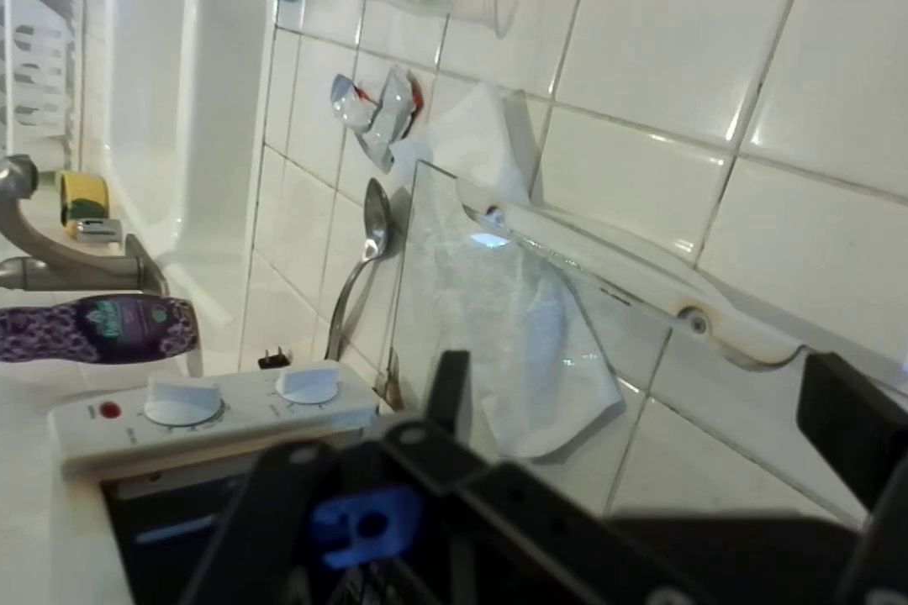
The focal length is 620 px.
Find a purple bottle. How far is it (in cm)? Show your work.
Pixel: (114, 328)
Edge pixels: (90, 297), (90, 363)
Apparent size = 363 − 297 = 66 px
Real size ≈ 8.3 cm
Distance from the camera = focal length × real size / apparent size = 620 × 8.3 / 66 = 78.0 cm
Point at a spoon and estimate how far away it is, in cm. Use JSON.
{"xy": [376, 202], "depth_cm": 43.2}
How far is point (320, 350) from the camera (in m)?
0.550
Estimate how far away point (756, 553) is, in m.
0.088
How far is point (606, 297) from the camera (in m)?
0.305
